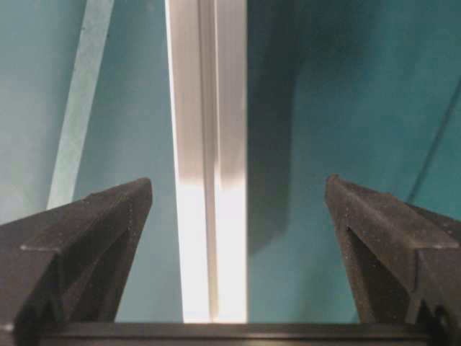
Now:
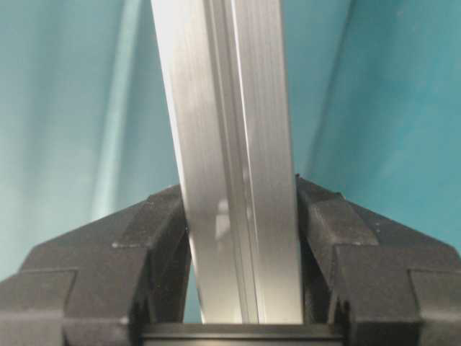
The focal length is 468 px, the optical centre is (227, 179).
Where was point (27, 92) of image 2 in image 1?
out of view
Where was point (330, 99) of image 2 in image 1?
[450, 129]
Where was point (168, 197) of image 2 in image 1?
on the gripper
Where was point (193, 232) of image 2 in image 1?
moved
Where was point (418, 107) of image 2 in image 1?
out of view
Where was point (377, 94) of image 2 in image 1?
out of view
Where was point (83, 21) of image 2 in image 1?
out of view
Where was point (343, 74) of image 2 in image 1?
out of view
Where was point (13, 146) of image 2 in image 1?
out of view
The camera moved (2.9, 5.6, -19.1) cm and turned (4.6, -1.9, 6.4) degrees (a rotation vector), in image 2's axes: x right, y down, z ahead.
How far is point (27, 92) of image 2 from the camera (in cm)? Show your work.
In image 1: out of view, so can't triangulate
Depth by eye ≈ 41.7 cm
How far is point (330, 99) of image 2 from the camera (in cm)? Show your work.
In image 1: (450, 129)
Lens distortion: small
Corrected for the turn = (450, 129) rotated by (-4.6, 1.9, -6.4) degrees = (463, 141)
Parallax in x = 463 - 330 = 133 px
Pixels from centre = 463 - 227 = 236 px
Depth = (focal length * move right - pixels from centre * move ahead) / parallax = (468 * 2.9 - 236 * (-19.1)) / 133 = (1357.2 - (-4507.6)) / 133 = 5864.8 / 133 = 44.1 cm
